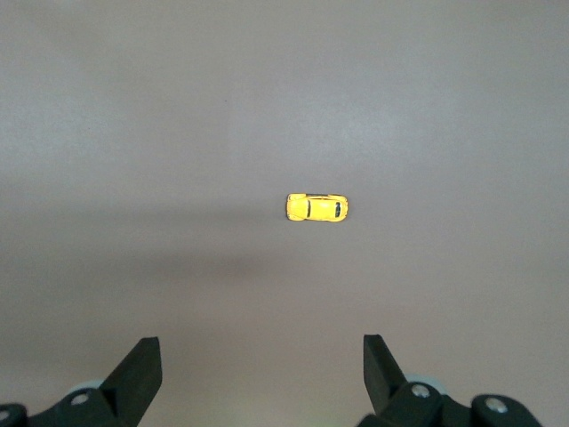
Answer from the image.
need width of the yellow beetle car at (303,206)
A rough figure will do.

Close to 5 cm.

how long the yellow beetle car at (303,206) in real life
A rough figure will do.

Maybe 11 cm.

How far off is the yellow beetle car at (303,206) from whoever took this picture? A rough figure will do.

Its depth is about 60 cm.

